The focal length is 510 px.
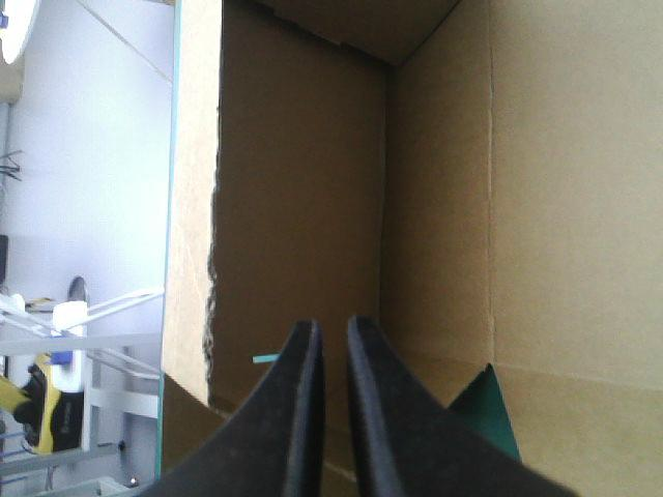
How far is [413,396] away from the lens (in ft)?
0.271

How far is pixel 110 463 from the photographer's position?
2061 millimetres

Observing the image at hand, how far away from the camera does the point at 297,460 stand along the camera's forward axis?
67 millimetres

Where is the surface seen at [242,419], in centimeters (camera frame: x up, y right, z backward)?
(-3.0, -1.3, -7.7)

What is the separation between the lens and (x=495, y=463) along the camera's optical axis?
0.063m

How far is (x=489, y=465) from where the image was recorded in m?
0.063

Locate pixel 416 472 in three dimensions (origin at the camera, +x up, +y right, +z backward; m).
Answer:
(-0.030, 0.011, -0.062)

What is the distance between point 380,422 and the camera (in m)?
0.075

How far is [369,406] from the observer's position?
81 mm

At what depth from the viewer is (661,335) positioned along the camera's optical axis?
0.588 ft

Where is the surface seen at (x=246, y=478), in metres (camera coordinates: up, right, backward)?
(-0.030, -0.010, -0.061)

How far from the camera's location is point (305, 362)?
94 millimetres
